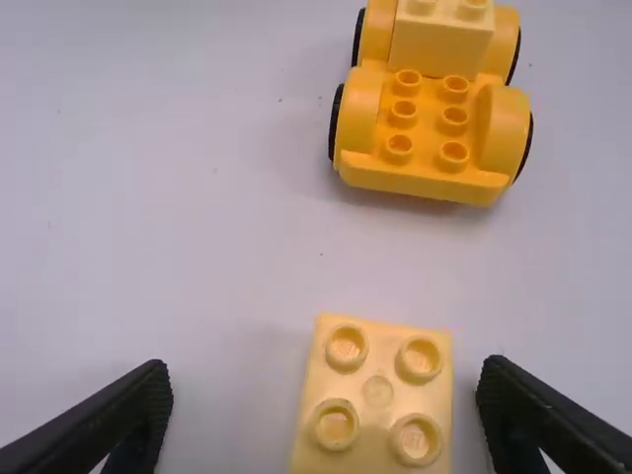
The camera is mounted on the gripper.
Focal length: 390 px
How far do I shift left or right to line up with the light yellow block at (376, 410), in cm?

It's 1.0cm to the right.

